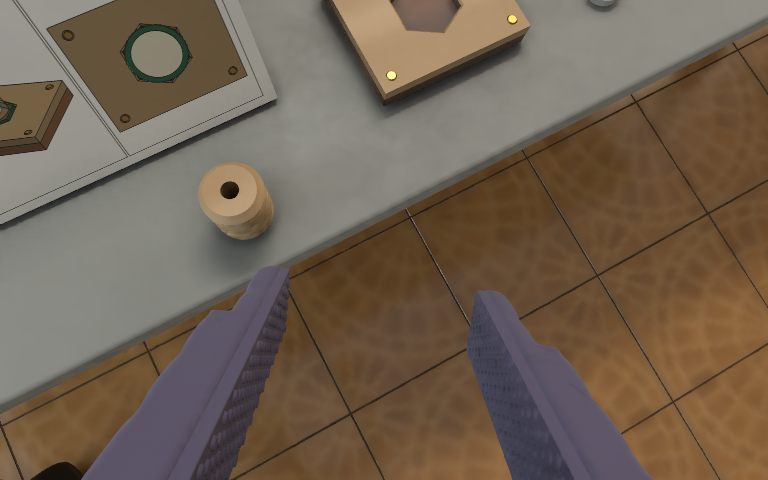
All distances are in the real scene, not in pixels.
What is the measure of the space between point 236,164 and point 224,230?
0.047 metres

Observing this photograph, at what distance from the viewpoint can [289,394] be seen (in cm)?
114.1

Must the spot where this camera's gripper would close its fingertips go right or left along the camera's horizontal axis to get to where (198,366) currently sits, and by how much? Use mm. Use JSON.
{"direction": "left", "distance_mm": 39}

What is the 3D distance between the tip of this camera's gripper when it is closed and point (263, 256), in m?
0.201

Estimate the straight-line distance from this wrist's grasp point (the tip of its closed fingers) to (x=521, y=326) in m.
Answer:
0.054

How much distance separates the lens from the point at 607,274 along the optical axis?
1233 mm

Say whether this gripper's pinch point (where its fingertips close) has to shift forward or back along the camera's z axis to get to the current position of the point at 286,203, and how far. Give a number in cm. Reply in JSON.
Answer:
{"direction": "forward", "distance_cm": 19.2}

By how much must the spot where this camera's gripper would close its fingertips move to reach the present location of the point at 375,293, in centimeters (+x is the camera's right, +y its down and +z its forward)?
(-1.6, 8.7, 98.5)

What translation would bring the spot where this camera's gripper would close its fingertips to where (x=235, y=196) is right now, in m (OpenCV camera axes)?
(-0.095, -0.054, 0.165)

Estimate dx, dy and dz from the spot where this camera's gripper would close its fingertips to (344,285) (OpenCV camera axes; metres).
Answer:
(-0.081, 0.070, 0.985)

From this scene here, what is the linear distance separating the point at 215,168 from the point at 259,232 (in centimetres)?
5.9

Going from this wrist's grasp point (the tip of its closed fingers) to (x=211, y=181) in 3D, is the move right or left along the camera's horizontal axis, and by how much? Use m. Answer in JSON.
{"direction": "left", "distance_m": 0.102}

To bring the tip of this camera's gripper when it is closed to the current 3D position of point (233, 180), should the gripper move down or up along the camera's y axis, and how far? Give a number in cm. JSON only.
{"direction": "up", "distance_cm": 6.1}

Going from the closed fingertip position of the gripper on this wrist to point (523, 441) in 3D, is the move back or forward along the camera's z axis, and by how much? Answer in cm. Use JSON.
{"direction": "back", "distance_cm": 7.2}

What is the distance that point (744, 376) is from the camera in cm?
120.7

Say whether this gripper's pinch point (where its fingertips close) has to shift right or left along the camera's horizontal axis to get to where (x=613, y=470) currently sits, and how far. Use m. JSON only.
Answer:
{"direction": "right", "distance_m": 0.045}

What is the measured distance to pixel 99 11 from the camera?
32.0 cm

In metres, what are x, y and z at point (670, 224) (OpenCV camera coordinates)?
(0.636, -0.034, 1.265)

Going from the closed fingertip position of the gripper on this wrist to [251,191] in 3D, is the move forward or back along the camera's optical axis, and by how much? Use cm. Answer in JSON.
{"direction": "forward", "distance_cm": 13.5}

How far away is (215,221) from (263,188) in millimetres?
35
